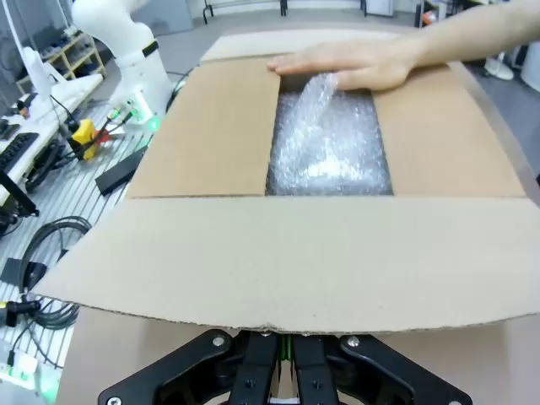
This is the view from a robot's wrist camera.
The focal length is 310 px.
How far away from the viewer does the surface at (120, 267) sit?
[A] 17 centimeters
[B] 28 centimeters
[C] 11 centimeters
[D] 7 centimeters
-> A
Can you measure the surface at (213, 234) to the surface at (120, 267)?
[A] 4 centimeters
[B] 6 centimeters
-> B
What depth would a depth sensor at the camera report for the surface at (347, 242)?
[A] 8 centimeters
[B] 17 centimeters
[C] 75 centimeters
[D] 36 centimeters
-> B
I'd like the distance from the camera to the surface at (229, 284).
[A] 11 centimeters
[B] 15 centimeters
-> B
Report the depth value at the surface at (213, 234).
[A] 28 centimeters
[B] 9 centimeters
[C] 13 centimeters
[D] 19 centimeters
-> D
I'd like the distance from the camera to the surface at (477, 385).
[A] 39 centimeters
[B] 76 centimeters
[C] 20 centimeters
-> C
